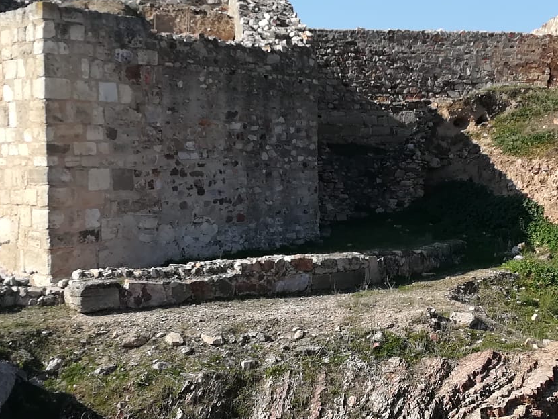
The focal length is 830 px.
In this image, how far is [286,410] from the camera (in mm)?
7256

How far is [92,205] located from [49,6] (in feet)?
7.43

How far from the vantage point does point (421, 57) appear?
1906 centimetres

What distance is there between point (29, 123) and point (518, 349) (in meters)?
5.95

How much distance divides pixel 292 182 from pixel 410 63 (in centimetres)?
733

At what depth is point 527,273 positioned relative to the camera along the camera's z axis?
1139cm

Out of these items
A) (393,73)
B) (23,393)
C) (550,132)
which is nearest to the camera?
(23,393)

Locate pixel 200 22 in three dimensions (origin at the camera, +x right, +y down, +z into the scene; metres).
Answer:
(-1.53, -3.76, 17.39)

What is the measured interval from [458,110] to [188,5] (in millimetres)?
5993

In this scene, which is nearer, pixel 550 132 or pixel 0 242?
pixel 0 242

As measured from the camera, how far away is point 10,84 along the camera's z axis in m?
10.2

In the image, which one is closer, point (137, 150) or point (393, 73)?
point (137, 150)

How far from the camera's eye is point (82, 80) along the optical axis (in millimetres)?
10069

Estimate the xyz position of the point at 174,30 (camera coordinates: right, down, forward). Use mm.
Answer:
(-2046, -3587, 17389)

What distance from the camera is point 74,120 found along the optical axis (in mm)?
9980

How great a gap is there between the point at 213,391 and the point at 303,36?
359 inches

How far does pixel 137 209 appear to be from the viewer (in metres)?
10.6

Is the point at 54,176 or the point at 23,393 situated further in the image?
the point at 54,176

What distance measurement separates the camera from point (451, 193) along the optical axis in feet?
53.2

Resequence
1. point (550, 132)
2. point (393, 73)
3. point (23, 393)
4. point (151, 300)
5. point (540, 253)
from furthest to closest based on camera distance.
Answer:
point (393, 73) → point (550, 132) → point (540, 253) → point (151, 300) → point (23, 393)

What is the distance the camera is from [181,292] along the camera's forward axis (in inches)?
383

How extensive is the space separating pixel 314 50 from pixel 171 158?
7.84 metres

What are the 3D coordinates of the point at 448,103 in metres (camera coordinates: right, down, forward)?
(3.67, -2.29, 17.84)
